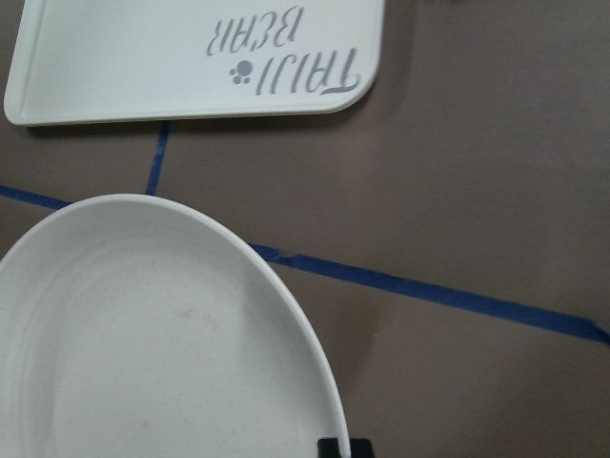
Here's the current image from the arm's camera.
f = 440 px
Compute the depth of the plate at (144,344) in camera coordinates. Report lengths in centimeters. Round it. 20 centimeters, roughly.
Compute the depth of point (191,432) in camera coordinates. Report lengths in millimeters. Estimated at 185 millimeters.
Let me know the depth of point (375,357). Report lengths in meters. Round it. 0.25 meters, roughly.
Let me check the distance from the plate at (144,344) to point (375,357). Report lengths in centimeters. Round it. 13 centimeters or so.
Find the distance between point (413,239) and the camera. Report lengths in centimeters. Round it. Around 26 centimeters.
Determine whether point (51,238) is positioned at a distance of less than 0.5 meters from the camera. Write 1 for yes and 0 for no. 1
